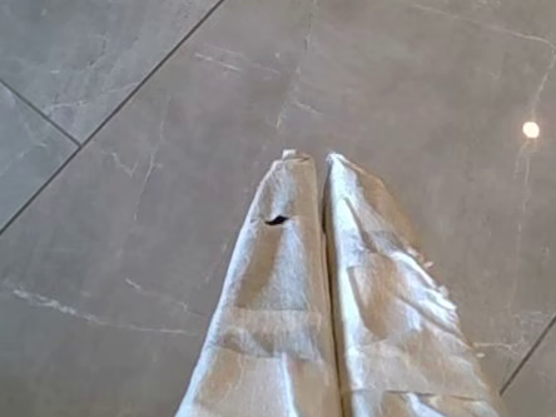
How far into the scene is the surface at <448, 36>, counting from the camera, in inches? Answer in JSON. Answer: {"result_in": 30.8}
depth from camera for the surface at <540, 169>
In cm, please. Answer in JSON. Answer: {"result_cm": 74.1}
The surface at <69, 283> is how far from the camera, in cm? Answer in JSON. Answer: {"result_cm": 69.2}
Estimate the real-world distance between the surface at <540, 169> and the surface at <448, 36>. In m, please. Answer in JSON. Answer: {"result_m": 0.153}
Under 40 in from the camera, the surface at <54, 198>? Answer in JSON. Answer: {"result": true}
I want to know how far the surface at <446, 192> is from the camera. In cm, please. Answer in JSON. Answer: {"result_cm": 73.1}
